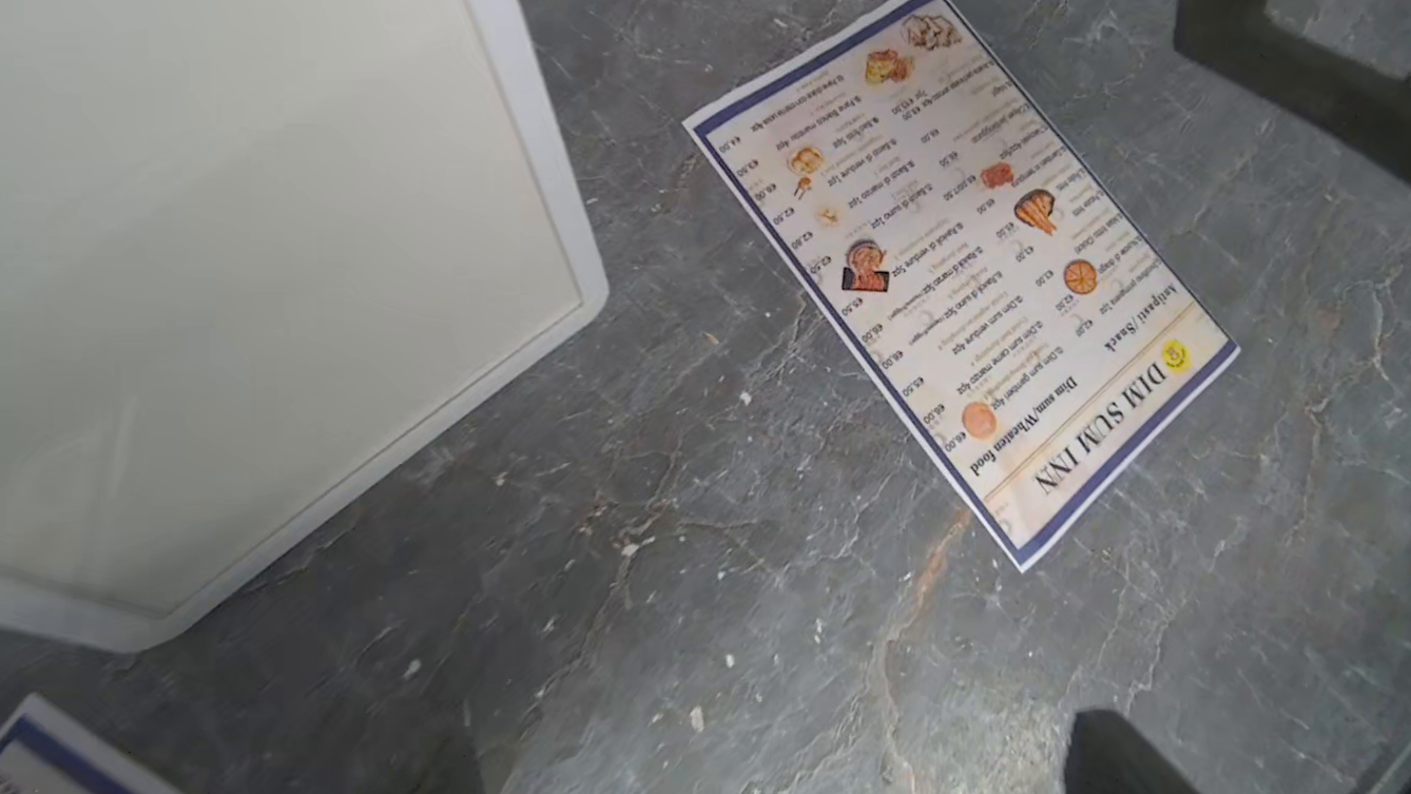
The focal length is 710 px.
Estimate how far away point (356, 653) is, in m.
0.21
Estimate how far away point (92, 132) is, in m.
0.11
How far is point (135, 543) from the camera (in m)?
0.17
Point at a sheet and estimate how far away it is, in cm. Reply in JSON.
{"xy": [1020, 324], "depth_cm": 29.0}
